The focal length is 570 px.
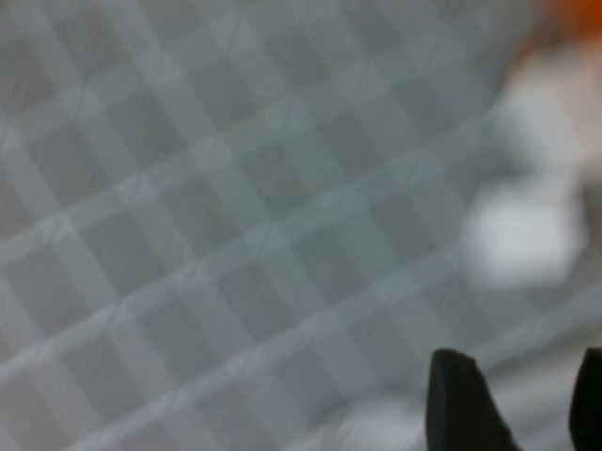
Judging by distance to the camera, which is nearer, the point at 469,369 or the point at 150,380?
the point at 469,369

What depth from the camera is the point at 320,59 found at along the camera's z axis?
26.1cm

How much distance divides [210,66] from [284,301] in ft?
0.37

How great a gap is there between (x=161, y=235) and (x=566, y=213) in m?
0.18

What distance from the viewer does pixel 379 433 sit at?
26.9cm

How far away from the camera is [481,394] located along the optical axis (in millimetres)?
95

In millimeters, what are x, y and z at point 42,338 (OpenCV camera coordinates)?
(-120, 47, 269)

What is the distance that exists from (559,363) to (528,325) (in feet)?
0.07

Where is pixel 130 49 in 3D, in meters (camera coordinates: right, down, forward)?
(-0.077, -0.086, 0.261)

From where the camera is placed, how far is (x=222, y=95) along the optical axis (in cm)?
26.2

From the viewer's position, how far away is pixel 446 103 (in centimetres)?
26.2

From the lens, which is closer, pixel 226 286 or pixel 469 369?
pixel 469 369

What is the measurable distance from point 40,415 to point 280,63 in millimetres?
199

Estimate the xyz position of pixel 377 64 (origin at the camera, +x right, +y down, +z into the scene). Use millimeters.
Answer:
(36, -79, 262)

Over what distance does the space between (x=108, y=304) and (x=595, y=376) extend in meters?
0.21

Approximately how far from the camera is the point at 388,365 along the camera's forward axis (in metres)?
0.27

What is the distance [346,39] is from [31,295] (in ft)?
0.61

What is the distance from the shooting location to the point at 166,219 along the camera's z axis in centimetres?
26.4

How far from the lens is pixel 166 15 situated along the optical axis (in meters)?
0.26

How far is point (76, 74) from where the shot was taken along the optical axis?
10.26 inches

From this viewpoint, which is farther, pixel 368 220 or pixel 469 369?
pixel 368 220
